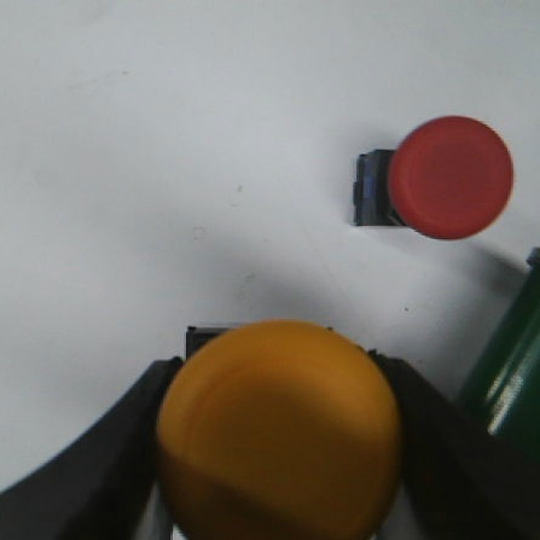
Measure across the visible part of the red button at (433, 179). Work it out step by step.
True size ≈ 3.6 cm
Opposite edges: (424, 234), (444, 116)
Size in pixels = √((444 − 424)² + (234 − 116)²) = 120 px
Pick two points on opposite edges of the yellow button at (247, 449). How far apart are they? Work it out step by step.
True size ≈ 4.0 cm
Opposite edges: (158, 449), (400, 449)
Size in pixels = 400 − 158 = 242 px
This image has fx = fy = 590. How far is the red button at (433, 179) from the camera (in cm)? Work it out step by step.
Depth = focal length × true size / size in pixels = 590 × 3.6 / 120 = 17.7 cm
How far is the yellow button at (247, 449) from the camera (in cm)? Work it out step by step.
Depth = focal length × true size / size in pixels = 590 × 4.0 / 242 = 9.8 cm
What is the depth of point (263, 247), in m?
0.253
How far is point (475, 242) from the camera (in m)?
0.257
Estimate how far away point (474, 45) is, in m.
0.254
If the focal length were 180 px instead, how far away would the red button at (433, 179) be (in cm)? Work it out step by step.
Depth = focal length × true size / size in pixels = 180 × 3.6 / 120 = 5.4 cm
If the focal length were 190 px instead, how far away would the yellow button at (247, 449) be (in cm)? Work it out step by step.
Depth = focal length × true size / size in pixels = 190 × 4.0 / 242 = 3.1 cm
